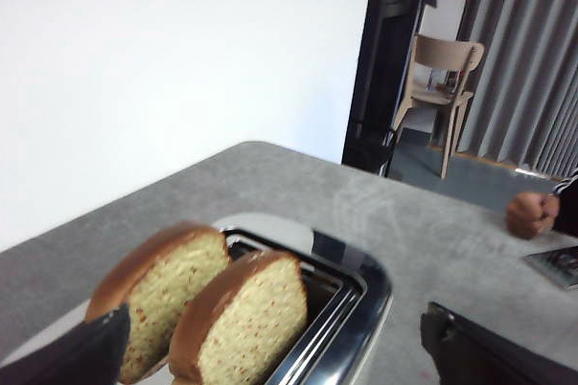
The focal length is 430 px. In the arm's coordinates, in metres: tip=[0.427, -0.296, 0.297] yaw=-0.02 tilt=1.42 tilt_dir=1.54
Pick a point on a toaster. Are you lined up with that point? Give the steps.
Toaster: pixel (348, 288)
Where the gripper would land if it went straight down: below the picture
Offset right in the picture: about 0.052 m
Offset up in the picture: about 0.135 m
Picture right, in the arm's axes = (cos(yaw), sin(yaw)) = (cos(-0.02), sin(-0.02)) = (1.000, -0.020)
Picture up, in the arm's axes = (-sin(yaw), cos(yaw)) = (0.020, 1.000)
Move = offset right * picture right + offset up * picture up = 0.052 * (1.000, -0.020) + 0.135 * (0.020, 1.000) = (0.055, 0.134) m
Target = tip + move = (0.427, -0.296) + (0.055, 0.134) = (0.482, -0.162) m
Distance to move = sqrt(0.055^2 + 0.134^2) = 0.145 m
Lined up (within 0.02 m)? 0.145 >= 0.02, so no
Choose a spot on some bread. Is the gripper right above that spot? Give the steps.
Bread: pixel (247, 336)
Where the gripper would land if it went straight down: below the picture
Offset right in the picture: about -0.012 m
Offset up in the picture: about 0.072 m
Picture right, in the arm's axes = (cos(yaw), sin(yaw)) = (cos(-0.02), sin(-0.02)) = (1.000, -0.020)
Picture up, in the arm's axes = (-sin(yaw), cos(yaw)) = (0.020, 1.000)
Move = offset right * picture right + offset up * picture up = -0.012 * (1.000, -0.020) + 0.072 * (0.020, 1.000) = (-0.011, 0.072) m
Target = tip + move = (0.427, -0.296) + (-0.011, 0.072) = (0.416, -0.224) m
Distance to move = sqrt((-0.011)^2 + 0.072^2) = 0.073 m
Lined up (within 0.02 m)? 0.073 >= 0.02, so no
